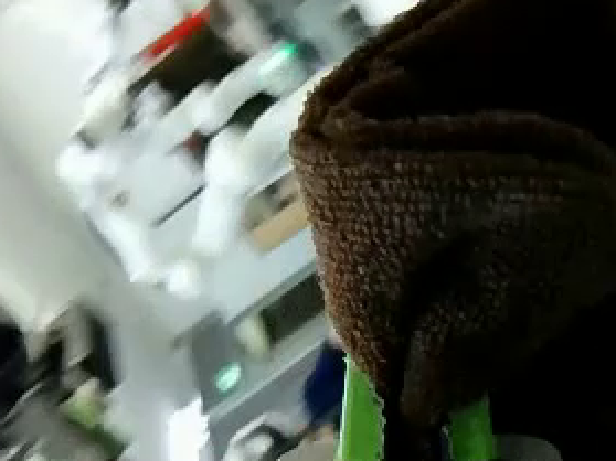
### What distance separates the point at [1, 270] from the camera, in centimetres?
424.5 cm.

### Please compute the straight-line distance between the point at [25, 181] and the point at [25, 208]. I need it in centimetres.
40.2 cm.

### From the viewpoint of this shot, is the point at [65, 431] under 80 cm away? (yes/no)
Yes.

